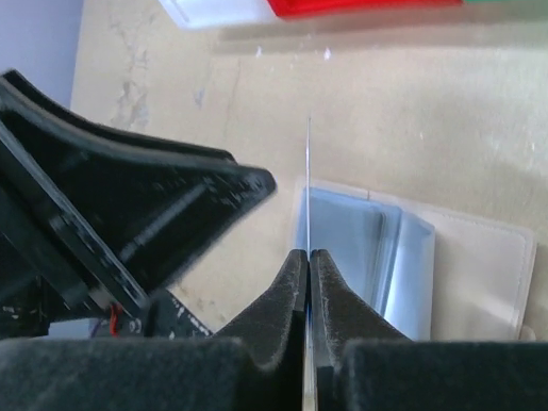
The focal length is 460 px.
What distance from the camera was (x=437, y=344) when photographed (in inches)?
1.30

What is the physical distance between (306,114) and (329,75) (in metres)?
0.03

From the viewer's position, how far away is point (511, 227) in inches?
7.83

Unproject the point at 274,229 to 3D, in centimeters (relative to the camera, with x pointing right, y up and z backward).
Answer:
(0.1, -1.7, -32.7)

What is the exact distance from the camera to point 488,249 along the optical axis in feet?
0.68

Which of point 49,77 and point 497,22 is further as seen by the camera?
point 49,77

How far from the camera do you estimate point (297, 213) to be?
1.011 feet

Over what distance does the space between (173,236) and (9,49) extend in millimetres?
590

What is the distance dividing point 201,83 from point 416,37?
0.21 m

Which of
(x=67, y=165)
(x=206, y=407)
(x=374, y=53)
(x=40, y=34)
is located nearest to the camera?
(x=206, y=407)

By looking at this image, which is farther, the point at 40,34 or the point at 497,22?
the point at 40,34

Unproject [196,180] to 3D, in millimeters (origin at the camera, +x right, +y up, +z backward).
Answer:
(-32, 10, -198)

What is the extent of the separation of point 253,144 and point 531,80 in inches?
7.82

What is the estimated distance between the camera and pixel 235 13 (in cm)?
30.6

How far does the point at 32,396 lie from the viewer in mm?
33

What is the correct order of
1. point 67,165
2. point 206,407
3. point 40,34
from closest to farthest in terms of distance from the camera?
point 206,407 < point 67,165 < point 40,34

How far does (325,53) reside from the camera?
0.29 meters

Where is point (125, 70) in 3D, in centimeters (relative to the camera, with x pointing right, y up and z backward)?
(-16.3, 14.8, -52.5)

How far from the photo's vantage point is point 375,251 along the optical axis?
0.829 feet

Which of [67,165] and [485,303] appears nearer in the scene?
[67,165]

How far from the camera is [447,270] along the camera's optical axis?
22.3 cm

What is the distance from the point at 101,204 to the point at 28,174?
27 millimetres
